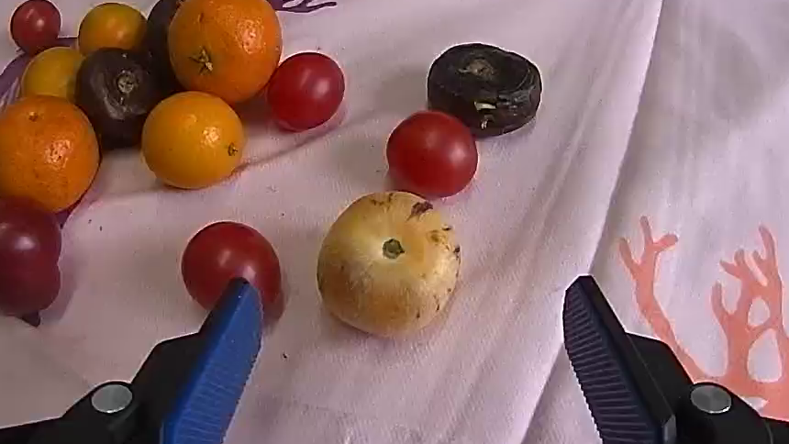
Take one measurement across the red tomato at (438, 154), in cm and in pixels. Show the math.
True span ~ 3.0 cm
Endpoints: (386, 154), (477, 154)
Span in pixels = 477 - 386 = 91 px
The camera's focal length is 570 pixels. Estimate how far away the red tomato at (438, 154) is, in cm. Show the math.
Depth = focal length * true span / span in pixels = 570 * 3.0 / 91 = 18.8 cm
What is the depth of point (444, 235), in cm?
15.2
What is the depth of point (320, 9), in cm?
26.7
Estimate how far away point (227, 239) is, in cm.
15.5
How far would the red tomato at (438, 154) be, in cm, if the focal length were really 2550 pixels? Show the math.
Depth = focal length * true span / span in pixels = 2550 * 3.0 / 91 = 84.1 cm
